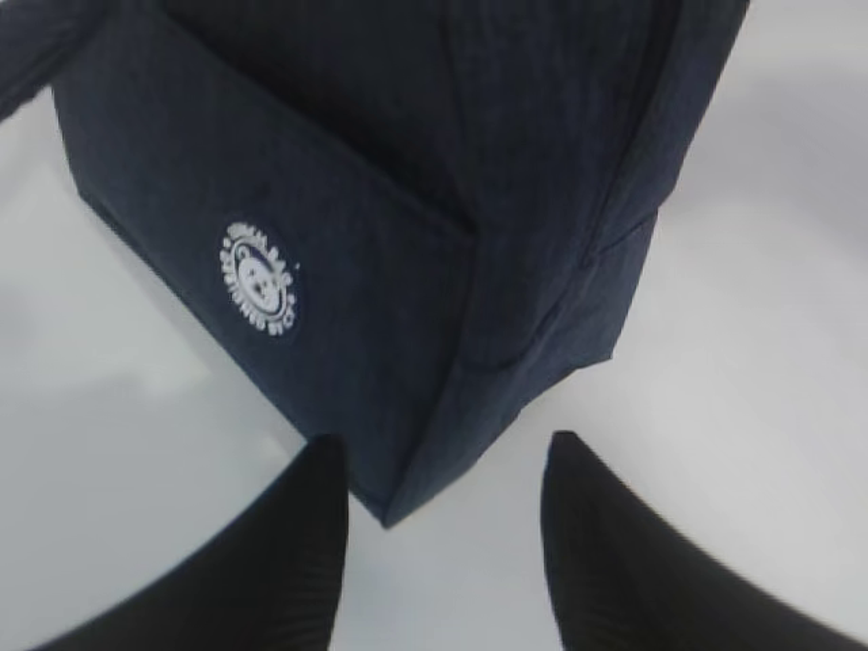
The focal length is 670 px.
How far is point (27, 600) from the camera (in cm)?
20.0
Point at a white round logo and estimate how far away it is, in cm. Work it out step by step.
Pixel: (258, 282)
Edges: (226, 232), (290, 328)
Size in pixels = √((290 - 226)² + (328 - 232)²) = 115 px
Actual size ≈ 3.0 cm
Distance from the camera = focal length · actual size / size in pixels = 670 · 3.0 / 115 = 17.5 cm
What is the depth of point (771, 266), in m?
0.31
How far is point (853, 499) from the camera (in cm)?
24.8
